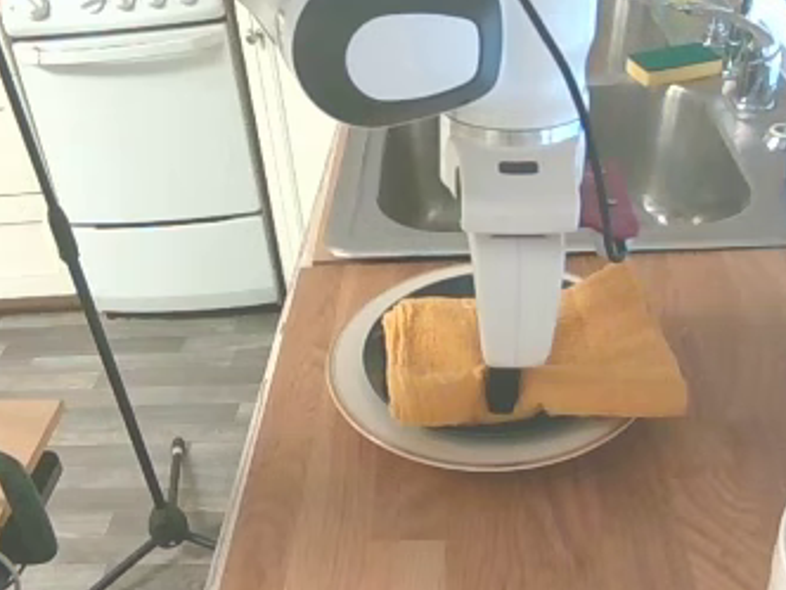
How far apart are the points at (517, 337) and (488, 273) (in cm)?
4.0
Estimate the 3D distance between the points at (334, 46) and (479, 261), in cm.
13.8
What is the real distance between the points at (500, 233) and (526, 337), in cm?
6.1
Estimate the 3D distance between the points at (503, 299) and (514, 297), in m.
0.006
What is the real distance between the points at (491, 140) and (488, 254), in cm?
6.7
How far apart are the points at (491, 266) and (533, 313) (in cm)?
3.5
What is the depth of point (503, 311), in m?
0.505
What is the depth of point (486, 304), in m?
0.505
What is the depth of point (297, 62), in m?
0.478
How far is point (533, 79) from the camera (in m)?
0.503
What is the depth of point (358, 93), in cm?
47.1
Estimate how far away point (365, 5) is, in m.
0.455
